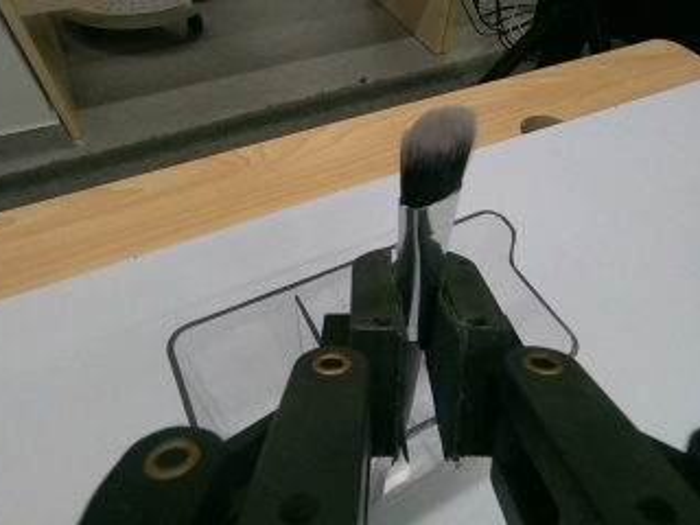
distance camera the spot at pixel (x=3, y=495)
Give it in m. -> 0.211
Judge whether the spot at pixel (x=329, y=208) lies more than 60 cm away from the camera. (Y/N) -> N.
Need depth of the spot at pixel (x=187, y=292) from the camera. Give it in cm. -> 27.8
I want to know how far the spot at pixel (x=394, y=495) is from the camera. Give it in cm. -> 21.1
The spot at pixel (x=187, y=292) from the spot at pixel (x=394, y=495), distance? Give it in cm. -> 15.9
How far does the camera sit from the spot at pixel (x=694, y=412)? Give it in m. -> 0.240
